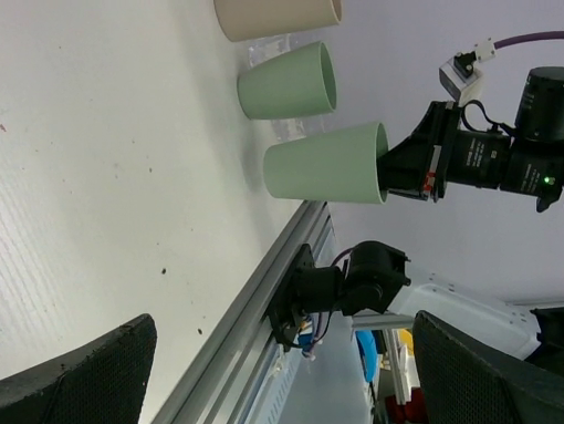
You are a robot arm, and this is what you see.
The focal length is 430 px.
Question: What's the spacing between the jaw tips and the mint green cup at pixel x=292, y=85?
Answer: 396 millimeters.

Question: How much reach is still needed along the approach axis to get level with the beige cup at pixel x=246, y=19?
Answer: 430 millimeters.

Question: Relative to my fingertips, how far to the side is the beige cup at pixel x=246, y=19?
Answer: Left by 40 millimeters.

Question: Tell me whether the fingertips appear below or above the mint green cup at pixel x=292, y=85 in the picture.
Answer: Below.

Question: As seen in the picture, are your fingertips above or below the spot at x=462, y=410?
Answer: Above.

